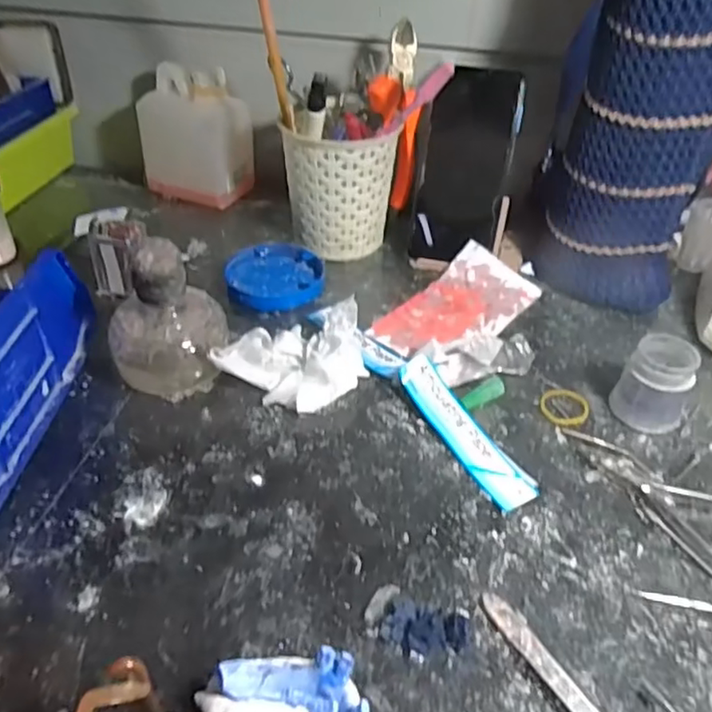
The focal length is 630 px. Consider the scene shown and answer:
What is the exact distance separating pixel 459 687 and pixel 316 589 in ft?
0.266

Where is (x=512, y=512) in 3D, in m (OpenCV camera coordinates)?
(0.089, 0.089, 0.353)

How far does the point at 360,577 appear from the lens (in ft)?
1.051

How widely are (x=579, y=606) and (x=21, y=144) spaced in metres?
0.615

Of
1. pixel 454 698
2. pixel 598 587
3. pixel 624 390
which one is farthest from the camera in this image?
pixel 624 390

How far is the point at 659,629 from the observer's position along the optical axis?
0.998 feet

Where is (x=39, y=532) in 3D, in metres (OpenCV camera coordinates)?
(-0.169, 0.095, 0.335)

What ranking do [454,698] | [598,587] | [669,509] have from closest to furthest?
[454,698]
[598,587]
[669,509]

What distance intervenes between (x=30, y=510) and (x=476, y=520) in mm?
246

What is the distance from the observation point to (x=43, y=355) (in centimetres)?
38.9

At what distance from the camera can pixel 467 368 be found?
17.62 inches

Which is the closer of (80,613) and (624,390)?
(80,613)

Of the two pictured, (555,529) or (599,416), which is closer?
(555,529)

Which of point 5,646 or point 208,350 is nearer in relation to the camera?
point 5,646

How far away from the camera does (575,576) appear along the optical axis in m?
0.324

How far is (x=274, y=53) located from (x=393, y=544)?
36.4cm

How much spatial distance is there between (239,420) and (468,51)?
0.384 meters

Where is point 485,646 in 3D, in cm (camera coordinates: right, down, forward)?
(6.1, 13.7, 29.5)

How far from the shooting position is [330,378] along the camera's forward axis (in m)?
0.399

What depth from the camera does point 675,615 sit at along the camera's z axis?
1.016 feet

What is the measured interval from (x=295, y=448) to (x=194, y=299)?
0.392 ft

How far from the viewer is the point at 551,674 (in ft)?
0.930

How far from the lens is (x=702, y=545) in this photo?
0.337 meters
